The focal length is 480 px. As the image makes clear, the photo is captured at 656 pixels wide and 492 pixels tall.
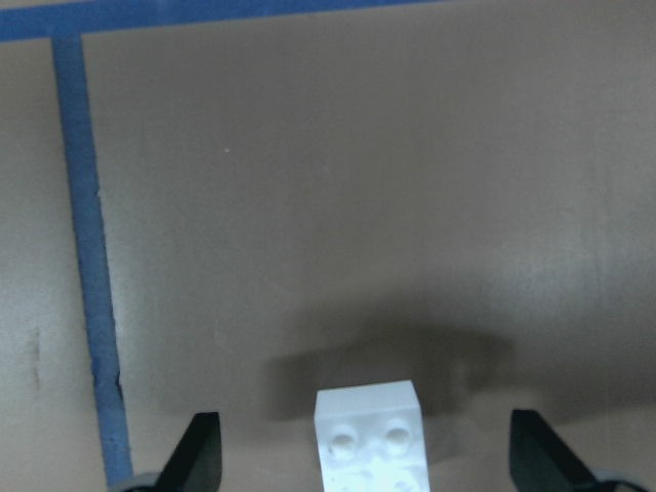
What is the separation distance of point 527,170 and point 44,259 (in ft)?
0.54

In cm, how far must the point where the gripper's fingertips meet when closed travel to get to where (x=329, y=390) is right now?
1.6

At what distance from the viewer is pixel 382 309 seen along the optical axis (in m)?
0.16

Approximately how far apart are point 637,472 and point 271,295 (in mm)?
138

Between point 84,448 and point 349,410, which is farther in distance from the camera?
point 84,448

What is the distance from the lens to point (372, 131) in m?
0.15

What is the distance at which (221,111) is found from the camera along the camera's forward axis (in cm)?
15.4

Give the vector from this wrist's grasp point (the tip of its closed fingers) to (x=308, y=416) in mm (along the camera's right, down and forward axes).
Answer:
(-20, 1, 4)

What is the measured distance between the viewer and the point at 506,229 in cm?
15.4

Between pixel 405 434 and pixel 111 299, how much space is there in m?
0.11

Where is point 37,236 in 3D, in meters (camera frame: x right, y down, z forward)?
(-0.099, -0.004, 0.161)

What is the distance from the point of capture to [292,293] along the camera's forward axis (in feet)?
0.52

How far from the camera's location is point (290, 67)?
0.496 ft

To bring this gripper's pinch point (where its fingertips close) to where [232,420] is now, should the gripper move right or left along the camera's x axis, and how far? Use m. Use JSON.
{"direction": "left", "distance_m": 0.047}

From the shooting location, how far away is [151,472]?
16.9cm

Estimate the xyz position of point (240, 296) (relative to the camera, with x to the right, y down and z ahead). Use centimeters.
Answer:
(-3.0, 1.6, 16.0)

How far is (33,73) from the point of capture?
155mm

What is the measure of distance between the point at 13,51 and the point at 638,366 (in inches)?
9.05

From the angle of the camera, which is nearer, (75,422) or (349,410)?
(349,410)

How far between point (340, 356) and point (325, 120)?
0.08 m

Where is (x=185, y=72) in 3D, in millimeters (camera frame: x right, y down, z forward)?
(-47, -56, 153)

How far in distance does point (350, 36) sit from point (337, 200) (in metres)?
0.05

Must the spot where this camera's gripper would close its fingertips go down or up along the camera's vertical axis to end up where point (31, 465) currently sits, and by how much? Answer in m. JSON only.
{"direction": "down", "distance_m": 0.021}

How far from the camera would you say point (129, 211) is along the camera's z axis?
159 millimetres
